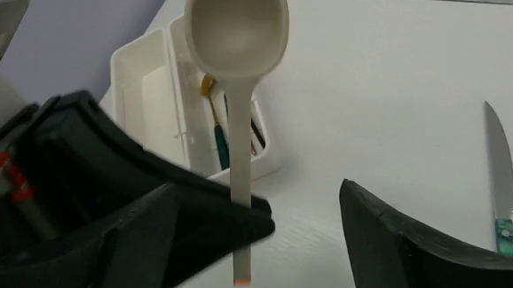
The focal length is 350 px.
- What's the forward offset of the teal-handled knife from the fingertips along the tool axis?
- 77 millimeters
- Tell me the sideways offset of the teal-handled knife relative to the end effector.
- 211 millimeters to the right
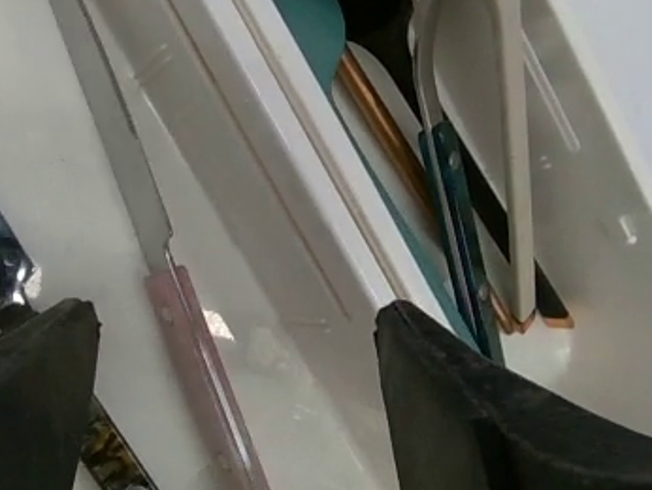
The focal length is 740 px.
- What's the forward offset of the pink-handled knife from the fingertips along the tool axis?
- 42 millimeters
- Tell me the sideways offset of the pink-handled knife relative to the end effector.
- 22 millimeters to the left
